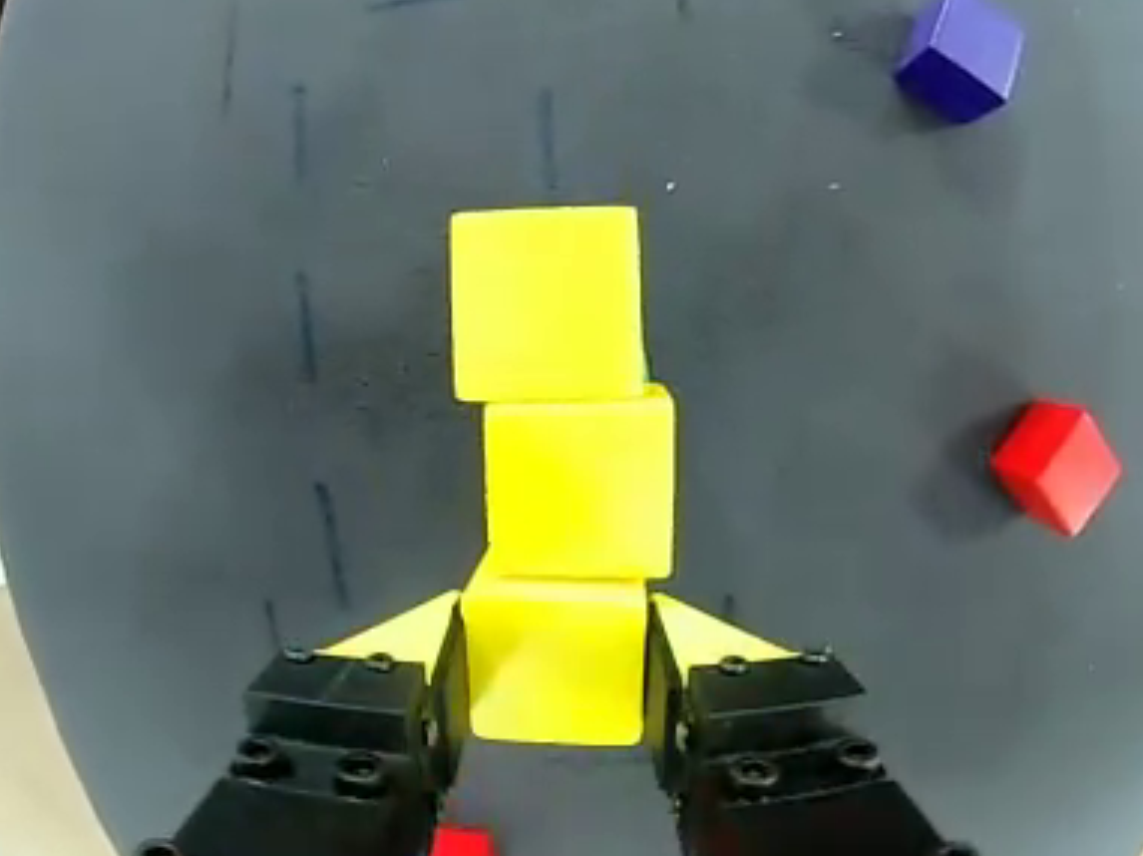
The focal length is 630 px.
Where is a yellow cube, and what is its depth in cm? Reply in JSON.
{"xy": [546, 291], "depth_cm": 9.4}
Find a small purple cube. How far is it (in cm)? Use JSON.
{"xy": [958, 64], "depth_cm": 13.9}
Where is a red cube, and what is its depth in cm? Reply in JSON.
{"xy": [1051, 462], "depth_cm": 14.3}
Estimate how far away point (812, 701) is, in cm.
6.7
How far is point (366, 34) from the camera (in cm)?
18.6
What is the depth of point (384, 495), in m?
0.20
